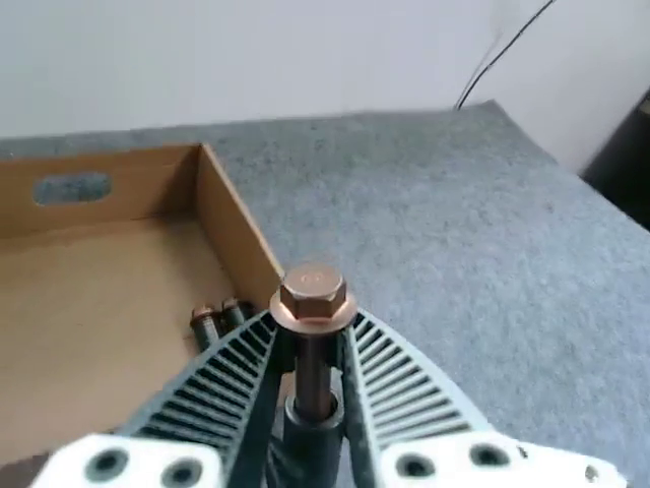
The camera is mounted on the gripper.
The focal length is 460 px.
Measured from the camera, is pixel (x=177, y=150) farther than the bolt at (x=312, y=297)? yes
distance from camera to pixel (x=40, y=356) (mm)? 262 millimeters
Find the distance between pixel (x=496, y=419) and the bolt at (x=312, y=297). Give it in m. 0.256 meters
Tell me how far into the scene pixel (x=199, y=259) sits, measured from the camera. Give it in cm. 33.8 centimeters
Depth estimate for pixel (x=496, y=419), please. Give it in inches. 12.2 inches
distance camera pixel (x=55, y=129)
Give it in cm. 39.8 centimeters
